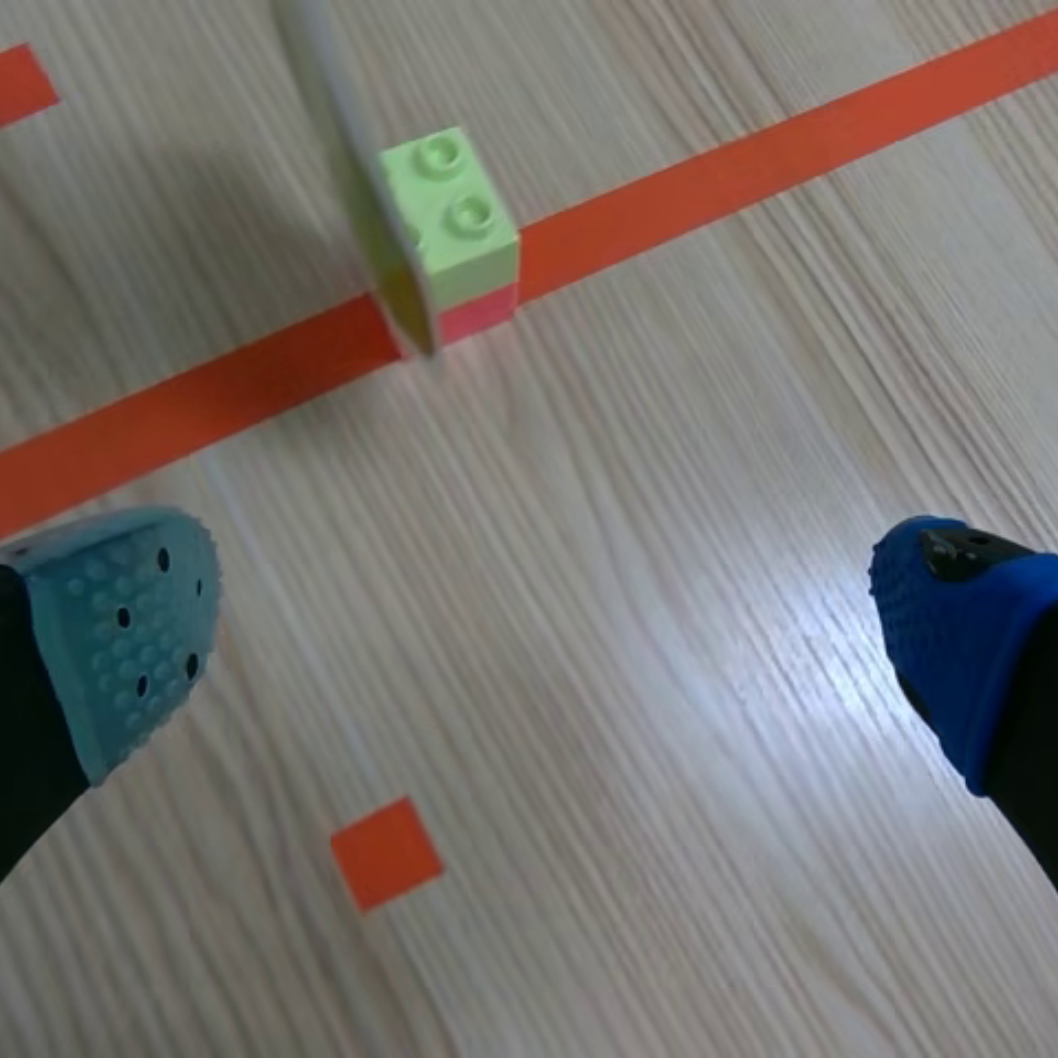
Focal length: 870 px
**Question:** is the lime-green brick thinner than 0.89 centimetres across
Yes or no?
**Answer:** No

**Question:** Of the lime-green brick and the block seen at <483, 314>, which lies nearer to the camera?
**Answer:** lime-green brick

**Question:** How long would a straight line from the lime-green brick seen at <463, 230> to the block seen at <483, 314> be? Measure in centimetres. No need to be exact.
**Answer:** 3

